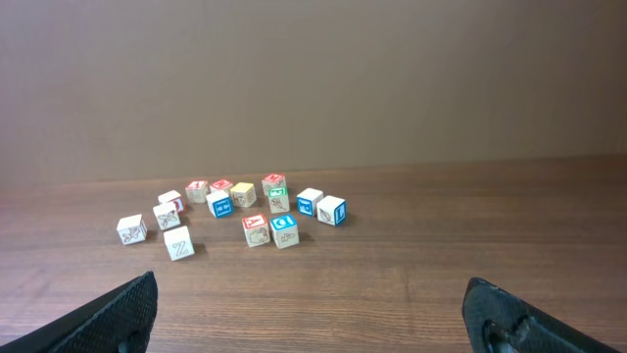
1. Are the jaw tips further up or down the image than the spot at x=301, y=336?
up
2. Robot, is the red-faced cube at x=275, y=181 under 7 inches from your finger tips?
no
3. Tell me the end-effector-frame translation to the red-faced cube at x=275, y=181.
left by 2.4 inches, then down by 6.4 inches, then forward by 16.3 inches
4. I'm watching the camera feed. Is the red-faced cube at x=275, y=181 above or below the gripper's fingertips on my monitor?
above
